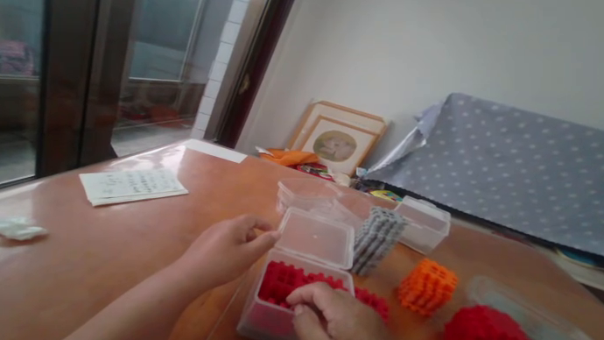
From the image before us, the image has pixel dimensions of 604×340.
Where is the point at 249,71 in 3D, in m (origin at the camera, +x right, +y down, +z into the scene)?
(-0.282, -0.700, 1.417)

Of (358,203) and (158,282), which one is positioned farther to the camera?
(358,203)

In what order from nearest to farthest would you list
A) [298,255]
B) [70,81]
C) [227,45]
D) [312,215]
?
[298,255] < [312,215] < [70,81] < [227,45]

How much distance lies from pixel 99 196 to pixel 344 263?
462mm

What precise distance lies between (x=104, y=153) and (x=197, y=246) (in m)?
0.746

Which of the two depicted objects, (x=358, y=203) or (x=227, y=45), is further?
(x=227, y=45)

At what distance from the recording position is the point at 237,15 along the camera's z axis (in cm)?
132.1

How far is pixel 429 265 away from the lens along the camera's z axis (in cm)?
49.9

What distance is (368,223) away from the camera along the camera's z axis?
0.507 meters

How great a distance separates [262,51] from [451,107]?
1003 millimetres

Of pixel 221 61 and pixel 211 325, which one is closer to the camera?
pixel 211 325

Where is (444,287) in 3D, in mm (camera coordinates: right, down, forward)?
(212, 232, 469)

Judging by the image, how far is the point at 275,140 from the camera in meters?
1.892

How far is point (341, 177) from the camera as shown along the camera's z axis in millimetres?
1618

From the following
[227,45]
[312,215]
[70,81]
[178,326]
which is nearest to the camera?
[178,326]

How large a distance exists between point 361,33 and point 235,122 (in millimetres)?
913

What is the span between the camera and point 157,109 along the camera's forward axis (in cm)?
175.3

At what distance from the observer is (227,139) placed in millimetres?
1662

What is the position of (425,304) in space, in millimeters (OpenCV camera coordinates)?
(191, 276, 490)

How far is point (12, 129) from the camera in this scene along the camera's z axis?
28.73 inches

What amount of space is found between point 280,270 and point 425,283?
247mm

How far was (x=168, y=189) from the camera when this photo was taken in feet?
1.958

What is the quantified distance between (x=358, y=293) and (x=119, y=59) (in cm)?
89.0
